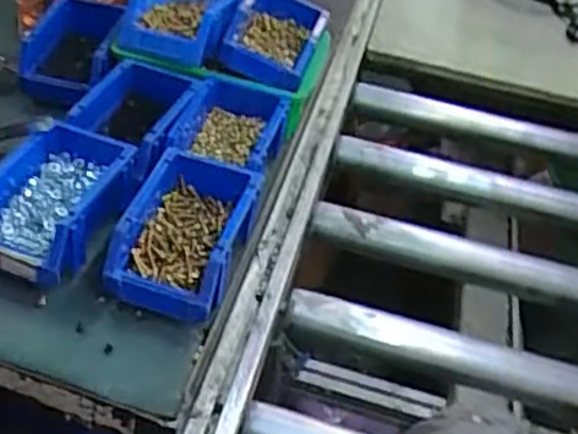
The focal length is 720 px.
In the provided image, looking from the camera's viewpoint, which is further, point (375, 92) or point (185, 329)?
point (375, 92)

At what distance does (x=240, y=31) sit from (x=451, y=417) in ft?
1.813

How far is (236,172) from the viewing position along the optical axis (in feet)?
2.414

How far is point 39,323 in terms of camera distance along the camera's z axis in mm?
628

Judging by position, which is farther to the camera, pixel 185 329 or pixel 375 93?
pixel 375 93

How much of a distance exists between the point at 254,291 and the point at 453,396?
387mm

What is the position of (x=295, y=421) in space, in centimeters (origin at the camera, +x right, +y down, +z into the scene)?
(0.5, 17.9, 63.6)

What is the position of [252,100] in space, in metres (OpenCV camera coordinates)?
(-0.042, -0.135, 0.841)

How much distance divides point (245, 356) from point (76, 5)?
55.0cm

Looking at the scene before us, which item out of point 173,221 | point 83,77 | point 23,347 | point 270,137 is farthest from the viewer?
point 83,77

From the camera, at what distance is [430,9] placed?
126.8cm

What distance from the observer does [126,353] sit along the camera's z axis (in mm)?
613

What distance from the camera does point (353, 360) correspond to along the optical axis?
103.3 centimetres

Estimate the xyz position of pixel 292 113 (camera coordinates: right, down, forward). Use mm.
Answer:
(3, -121, 853)

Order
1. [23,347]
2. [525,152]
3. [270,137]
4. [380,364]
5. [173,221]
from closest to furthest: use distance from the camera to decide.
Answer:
1. [23,347]
2. [173,221]
3. [270,137]
4. [380,364]
5. [525,152]

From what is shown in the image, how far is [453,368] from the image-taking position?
740 mm

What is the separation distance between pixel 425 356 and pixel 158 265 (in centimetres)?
28.3

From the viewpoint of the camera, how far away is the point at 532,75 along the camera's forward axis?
1.265 metres

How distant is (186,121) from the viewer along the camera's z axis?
795 mm

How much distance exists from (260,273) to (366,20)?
61.6 cm

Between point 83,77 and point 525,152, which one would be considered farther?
point 525,152

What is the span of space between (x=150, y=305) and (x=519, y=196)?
533mm

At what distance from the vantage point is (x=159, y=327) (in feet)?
2.106
